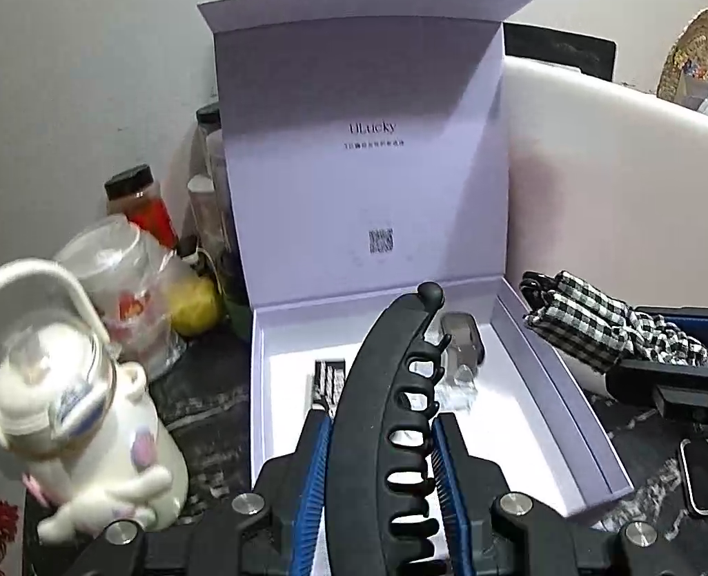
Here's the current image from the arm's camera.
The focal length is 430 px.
point (457, 388) depth (from camera): 32.8 centimetres.
camera-to-point (542, 1) distance: 45.7 centimetres.
point (148, 222) depth: 43.2 centimetres.
est. distance point (330, 36) to point (444, 253): 19.4 centimetres.
point (148, 222) to point (65, 88) straight line: 19.8 centimetres.
spatial distance point (105, 153) to point (542, 1): 60.5 centimetres.
